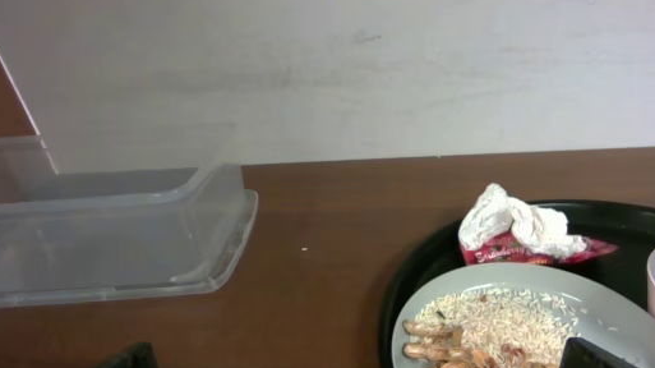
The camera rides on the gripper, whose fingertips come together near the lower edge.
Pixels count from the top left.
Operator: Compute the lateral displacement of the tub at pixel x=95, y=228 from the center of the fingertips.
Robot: 9.2 inches to the left.
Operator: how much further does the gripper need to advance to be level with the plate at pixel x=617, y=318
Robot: 6.7 inches.
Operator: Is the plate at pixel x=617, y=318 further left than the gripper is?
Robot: No.
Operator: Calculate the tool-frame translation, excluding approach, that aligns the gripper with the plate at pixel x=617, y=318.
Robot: 7.5 inches to the right, 5.2 inches down.
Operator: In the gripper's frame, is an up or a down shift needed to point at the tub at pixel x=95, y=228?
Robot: Down.
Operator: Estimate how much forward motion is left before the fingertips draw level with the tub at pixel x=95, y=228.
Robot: 9.7 inches.
